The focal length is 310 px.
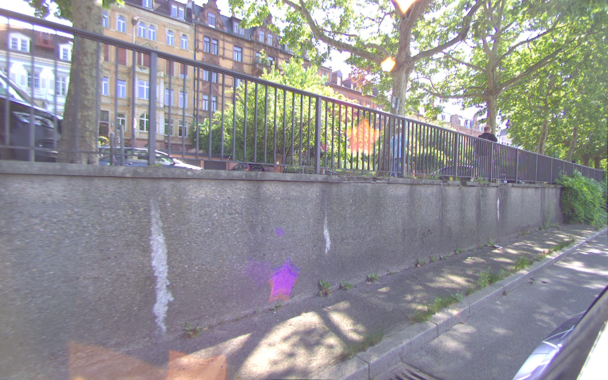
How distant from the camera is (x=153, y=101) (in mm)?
2754

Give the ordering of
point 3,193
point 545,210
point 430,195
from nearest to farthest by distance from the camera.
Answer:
point 3,193
point 430,195
point 545,210

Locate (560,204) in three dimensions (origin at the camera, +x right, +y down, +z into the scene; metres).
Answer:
(9.79, 0.65, 11.80)

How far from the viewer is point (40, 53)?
7.15 ft

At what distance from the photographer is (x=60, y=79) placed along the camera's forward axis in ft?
7.62

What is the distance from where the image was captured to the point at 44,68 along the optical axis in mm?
2241

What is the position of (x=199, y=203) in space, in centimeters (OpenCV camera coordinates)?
(-93, 15, 289)

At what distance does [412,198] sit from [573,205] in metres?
10.6

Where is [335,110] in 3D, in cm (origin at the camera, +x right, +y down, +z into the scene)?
(47, -97, 418)

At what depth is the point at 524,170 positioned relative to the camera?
9.56m

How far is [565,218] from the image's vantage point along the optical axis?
12.2 metres

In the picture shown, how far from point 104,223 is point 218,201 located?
37.6 inches

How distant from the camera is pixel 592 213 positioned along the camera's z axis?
41.9 ft

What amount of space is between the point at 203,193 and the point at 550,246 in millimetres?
8098

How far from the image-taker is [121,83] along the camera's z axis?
256cm

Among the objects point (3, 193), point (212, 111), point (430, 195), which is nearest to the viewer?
point (3, 193)

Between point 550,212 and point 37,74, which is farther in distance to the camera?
point 550,212

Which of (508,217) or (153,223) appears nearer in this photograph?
(153,223)

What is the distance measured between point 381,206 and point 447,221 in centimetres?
209

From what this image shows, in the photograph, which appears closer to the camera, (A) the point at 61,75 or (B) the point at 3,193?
(B) the point at 3,193

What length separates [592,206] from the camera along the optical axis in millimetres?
12226

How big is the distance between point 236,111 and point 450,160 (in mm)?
4892

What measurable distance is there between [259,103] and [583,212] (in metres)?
14.4
